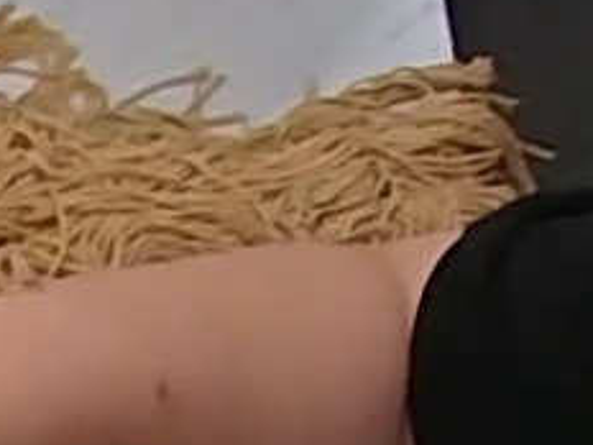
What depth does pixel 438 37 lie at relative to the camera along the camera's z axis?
642 millimetres

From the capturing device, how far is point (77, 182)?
0.508 m

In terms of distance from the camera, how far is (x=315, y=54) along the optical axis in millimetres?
628

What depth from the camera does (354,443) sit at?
37.0 cm

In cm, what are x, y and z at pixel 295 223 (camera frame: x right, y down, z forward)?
(-0.1, 0.0, 52.4)

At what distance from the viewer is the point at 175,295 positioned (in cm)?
34.0

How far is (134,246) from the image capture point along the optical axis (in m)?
0.485

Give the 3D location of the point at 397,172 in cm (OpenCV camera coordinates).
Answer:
(3.5, -1.8, 55.4)

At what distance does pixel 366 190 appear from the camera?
545 mm

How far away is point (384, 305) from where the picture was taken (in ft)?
1.263

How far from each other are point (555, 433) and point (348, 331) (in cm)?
6.8

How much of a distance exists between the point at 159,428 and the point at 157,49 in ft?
1.127

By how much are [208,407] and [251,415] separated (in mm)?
15

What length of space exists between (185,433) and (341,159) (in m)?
0.255

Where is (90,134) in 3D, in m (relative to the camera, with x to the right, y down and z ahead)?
(-0.073, -0.031, 0.556)

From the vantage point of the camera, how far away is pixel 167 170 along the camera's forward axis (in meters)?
0.530

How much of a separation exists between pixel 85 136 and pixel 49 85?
68 mm
